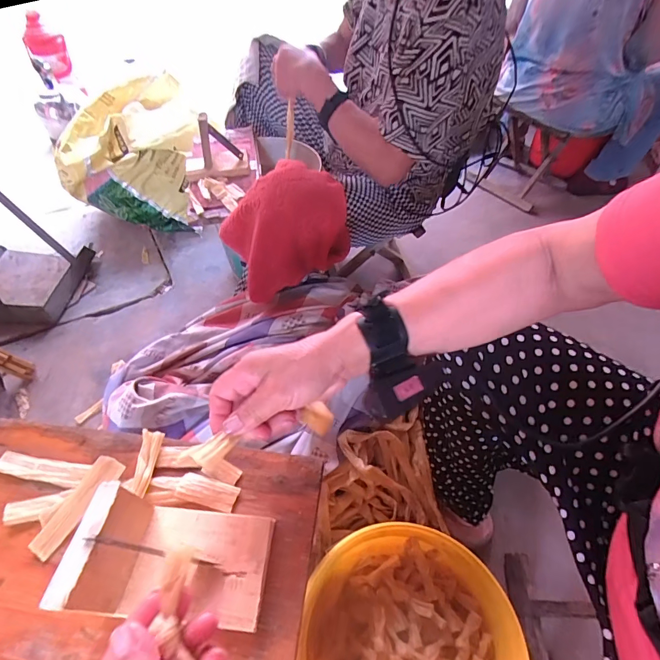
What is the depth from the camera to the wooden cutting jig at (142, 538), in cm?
28.1
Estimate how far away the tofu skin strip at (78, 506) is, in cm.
33.9
